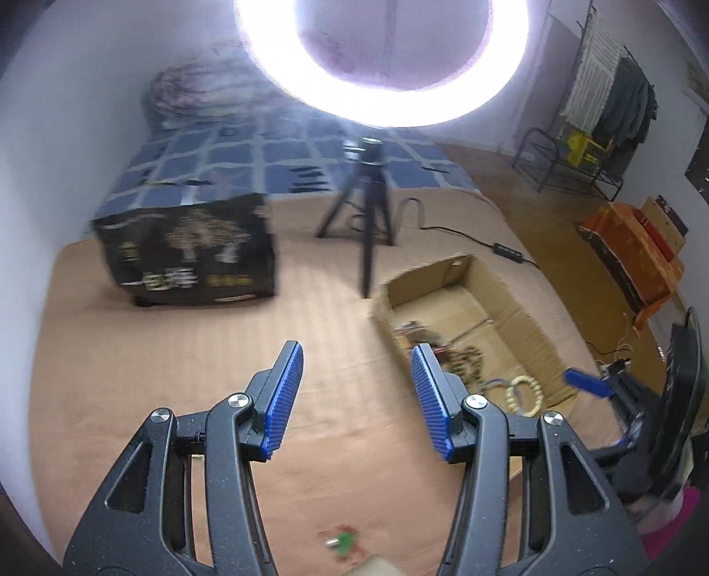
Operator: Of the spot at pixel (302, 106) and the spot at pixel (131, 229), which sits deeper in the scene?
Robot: spot at pixel (302, 106)
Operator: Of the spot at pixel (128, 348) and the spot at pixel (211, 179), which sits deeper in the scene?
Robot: spot at pixel (211, 179)
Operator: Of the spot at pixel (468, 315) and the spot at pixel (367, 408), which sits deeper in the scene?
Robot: spot at pixel (468, 315)
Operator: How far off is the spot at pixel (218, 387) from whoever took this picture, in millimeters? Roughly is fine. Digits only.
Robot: 265
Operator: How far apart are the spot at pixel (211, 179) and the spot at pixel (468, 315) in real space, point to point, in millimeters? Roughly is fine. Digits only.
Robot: 579
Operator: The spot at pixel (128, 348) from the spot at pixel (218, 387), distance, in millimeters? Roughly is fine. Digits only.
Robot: 153
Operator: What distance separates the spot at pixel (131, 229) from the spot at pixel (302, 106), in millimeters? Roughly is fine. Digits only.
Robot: 871
